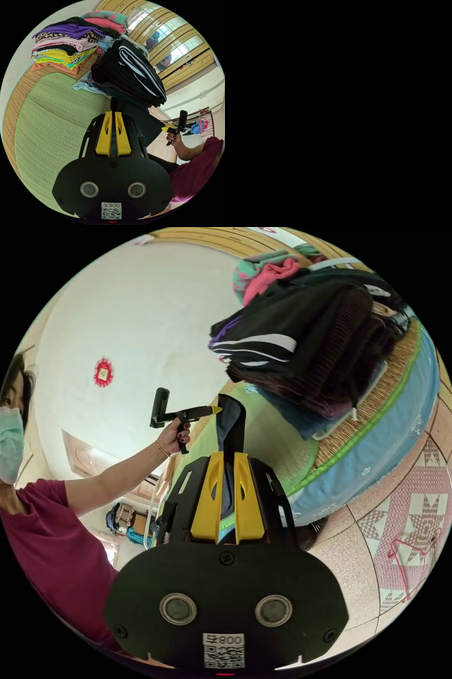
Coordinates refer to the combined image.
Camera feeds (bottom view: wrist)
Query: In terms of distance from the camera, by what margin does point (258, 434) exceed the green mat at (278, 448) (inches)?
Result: 4.3 in
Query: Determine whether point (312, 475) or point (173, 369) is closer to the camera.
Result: Point (312, 475)
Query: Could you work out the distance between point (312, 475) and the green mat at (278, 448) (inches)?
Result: 6.3 in
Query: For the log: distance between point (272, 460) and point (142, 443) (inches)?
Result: 72.5 in
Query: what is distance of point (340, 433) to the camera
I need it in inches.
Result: 10.2 in
